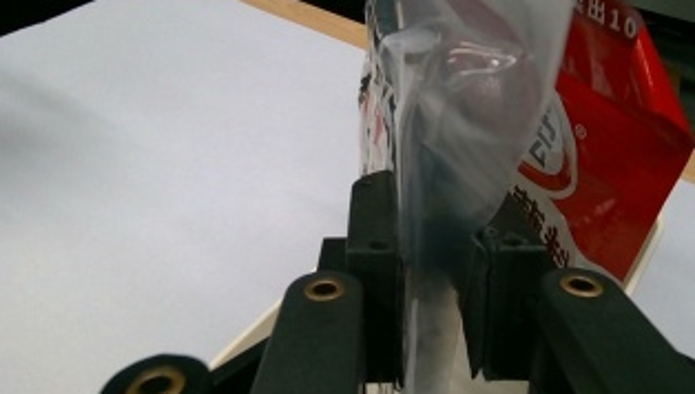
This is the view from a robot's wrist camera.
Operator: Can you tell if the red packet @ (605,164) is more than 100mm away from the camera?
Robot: yes
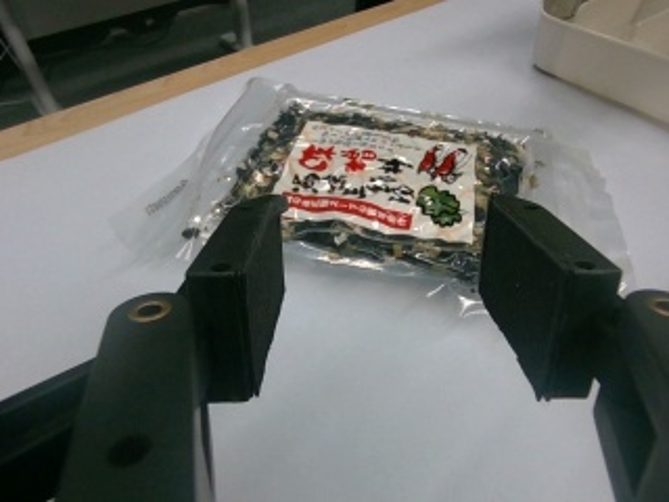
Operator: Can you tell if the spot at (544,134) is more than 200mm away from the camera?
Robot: yes
